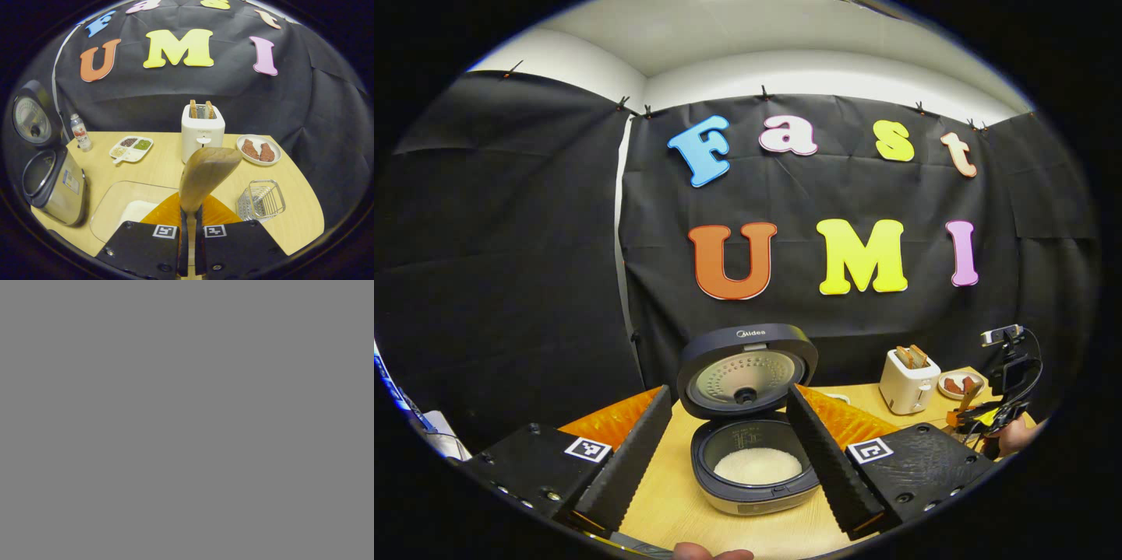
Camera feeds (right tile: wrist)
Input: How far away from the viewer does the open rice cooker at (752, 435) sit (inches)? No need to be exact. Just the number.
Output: 15
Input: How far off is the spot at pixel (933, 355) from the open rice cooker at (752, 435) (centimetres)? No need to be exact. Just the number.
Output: 80
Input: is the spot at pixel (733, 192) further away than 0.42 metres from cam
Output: yes
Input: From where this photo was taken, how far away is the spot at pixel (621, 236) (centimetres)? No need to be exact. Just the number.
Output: 87
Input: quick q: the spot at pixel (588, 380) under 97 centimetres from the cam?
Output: yes
